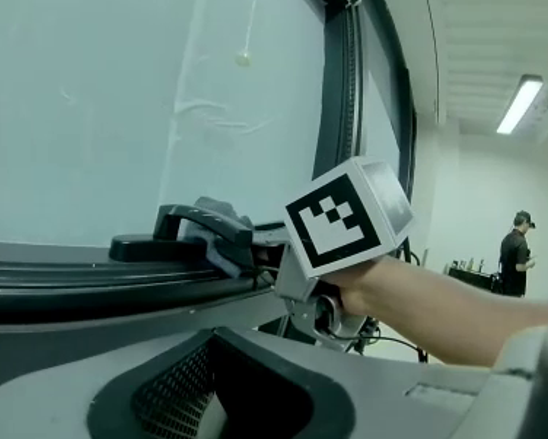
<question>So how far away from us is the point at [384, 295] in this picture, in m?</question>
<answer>0.174 meters</answer>
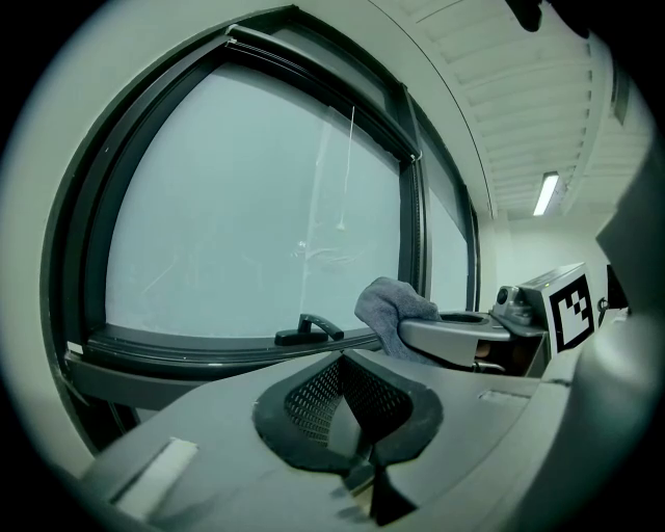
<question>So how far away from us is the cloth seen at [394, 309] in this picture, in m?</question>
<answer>0.156 meters</answer>
